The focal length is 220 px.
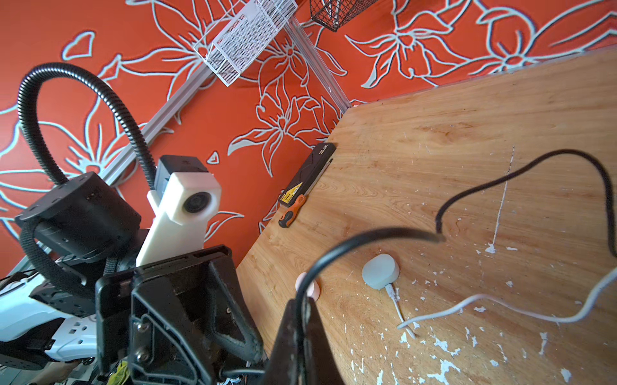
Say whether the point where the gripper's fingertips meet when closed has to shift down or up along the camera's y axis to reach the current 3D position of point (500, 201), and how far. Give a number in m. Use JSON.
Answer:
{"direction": "up", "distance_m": 0.032}

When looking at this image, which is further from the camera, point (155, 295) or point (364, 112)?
point (364, 112)

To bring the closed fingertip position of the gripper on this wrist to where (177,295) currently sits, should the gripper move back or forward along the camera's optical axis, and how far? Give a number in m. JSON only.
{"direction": "forward", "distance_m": 0.064}

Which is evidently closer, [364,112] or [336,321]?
[336,321]

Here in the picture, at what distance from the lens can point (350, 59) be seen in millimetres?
712

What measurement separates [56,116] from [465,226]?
857 mm

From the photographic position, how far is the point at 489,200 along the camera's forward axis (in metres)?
0.33

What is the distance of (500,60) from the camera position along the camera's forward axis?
46.6 cm

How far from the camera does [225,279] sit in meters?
0.16

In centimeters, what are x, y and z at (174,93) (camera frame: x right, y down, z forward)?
(-35.4, -24.3, 59.9)

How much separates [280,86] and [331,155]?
0.29m

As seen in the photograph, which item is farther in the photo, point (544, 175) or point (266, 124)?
point (266, 124)

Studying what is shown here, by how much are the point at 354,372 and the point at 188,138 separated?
64.6 cm

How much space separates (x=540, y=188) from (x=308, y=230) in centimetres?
42.9

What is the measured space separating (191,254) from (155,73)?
0.60 m

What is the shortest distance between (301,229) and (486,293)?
1.316 feet

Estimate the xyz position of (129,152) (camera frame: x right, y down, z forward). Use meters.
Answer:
(-0.445, -0.084, 0.555)

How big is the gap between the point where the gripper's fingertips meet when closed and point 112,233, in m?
0.20

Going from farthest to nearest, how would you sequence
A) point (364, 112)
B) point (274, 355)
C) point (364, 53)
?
point (364, 112)
point (364, 53)
point (274, 355)

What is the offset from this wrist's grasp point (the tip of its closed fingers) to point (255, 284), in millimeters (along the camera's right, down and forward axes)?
(-125, 194, 489)

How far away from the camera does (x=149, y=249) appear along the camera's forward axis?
155mm

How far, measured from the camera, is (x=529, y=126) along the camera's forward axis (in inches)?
14.02

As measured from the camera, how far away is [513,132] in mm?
367

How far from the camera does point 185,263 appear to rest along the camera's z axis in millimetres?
164

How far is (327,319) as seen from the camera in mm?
389

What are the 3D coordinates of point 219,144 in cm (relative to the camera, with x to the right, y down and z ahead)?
(-25.8, -12.7, 68.0)

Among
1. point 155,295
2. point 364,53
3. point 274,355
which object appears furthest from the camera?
point 364,53
